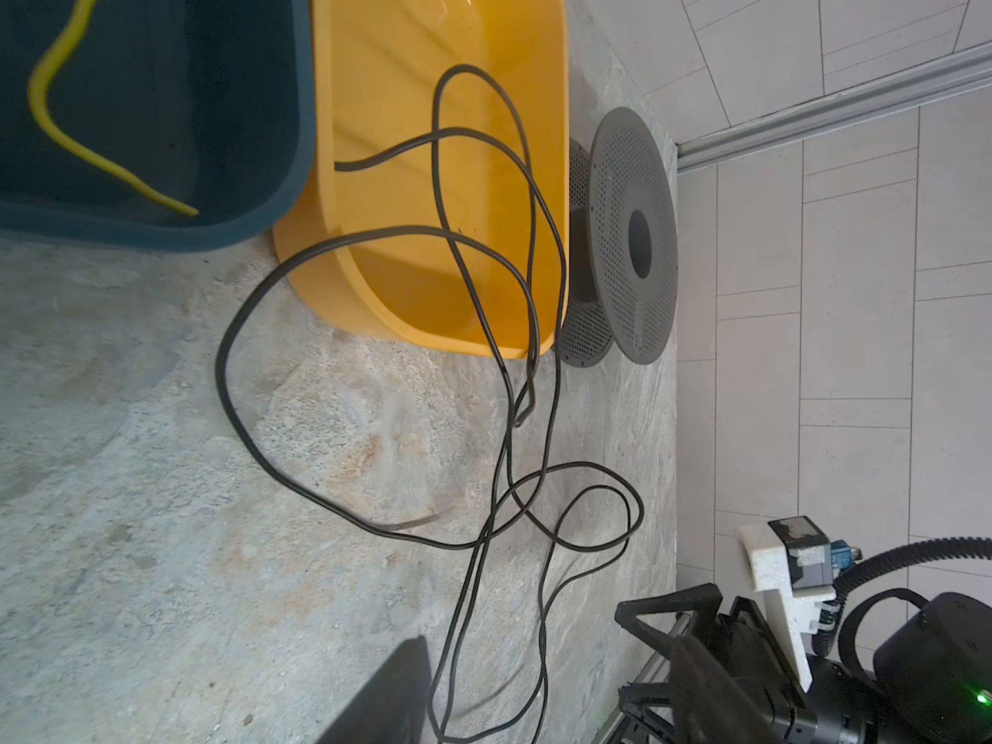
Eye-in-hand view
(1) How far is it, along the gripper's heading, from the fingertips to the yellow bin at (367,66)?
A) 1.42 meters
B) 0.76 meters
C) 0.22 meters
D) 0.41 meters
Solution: C
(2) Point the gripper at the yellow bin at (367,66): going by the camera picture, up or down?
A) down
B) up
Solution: B
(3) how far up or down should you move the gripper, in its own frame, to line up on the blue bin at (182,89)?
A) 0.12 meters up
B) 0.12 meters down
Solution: A
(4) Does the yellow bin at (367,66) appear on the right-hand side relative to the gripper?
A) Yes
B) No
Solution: B
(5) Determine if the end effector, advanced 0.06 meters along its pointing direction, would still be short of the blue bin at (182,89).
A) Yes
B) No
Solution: A
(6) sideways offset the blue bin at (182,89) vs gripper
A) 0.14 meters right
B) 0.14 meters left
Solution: B
